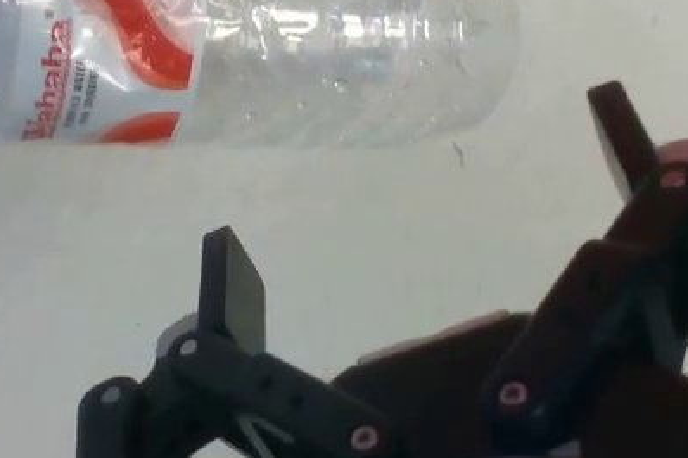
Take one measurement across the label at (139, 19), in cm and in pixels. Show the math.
Real span: about 4.7 cm
Endpoints: (22, 15), (207, 22)
Span in the image = sqrt((207 - 22)^2 + (22 - 15)^2) = 185 px
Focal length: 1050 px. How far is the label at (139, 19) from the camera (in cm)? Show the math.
Distance from the camera = focal length * real span / span in the image = 1050 * 4.7 / 185 = 26.7 cm
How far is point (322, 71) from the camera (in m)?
0.296
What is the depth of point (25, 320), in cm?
40.7
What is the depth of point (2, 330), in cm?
40.7
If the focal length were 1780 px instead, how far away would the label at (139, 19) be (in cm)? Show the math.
Distance from the camera = focal length * real span / span in the image = 1780 * 4.7 / 185 = 45.2 cm
